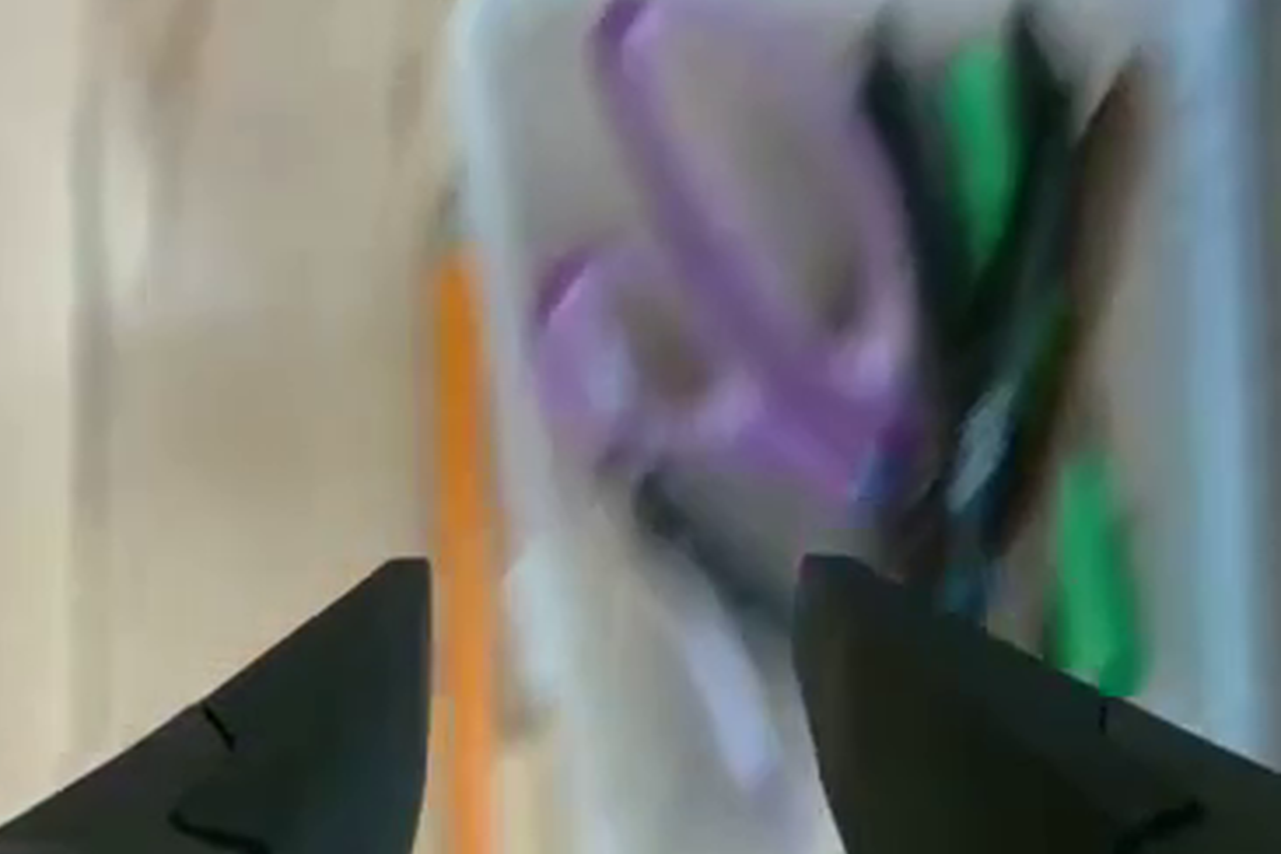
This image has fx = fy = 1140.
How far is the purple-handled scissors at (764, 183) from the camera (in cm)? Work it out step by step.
Physical size ≈ 8.5 cm
Endpoints: (711, 465), (794, 28)
Apparent size = √((794 − 711)² + (465 − 28)²) = 445 px
Depth = focal length × physical size ÷ apparent size = 1140 × 8.5 ÷ 445 = 21.8 cm
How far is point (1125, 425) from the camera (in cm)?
23.7
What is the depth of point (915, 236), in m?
0.221
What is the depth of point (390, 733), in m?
0.080
